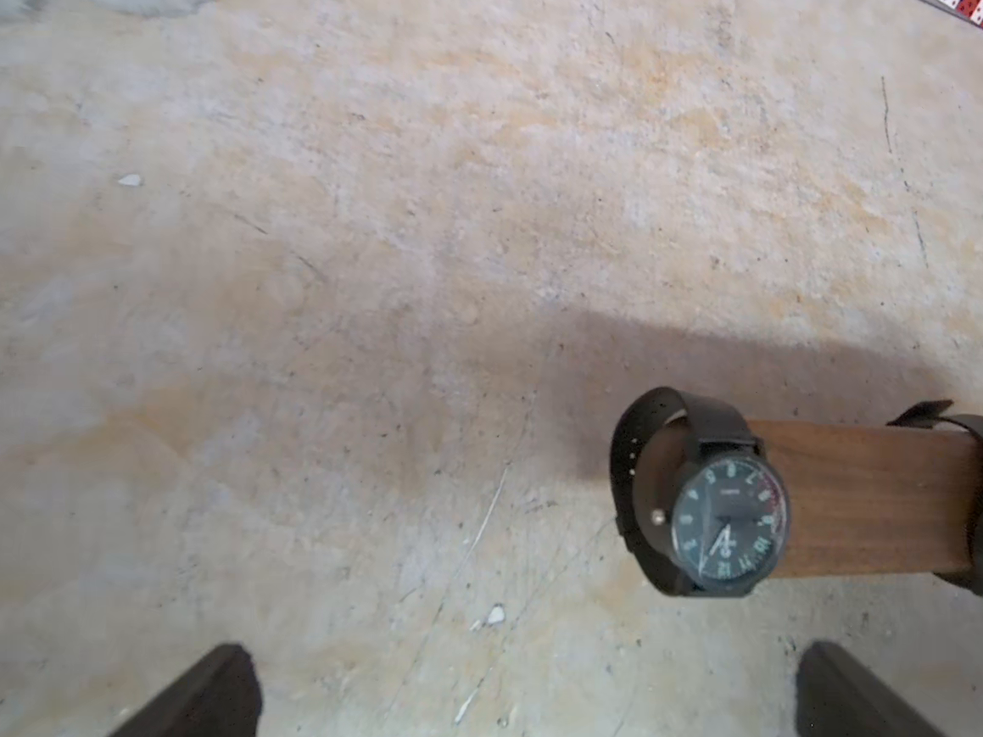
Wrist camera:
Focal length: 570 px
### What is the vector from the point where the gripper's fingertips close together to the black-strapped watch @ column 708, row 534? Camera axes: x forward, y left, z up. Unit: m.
(0.076, -0.056, -0.001)

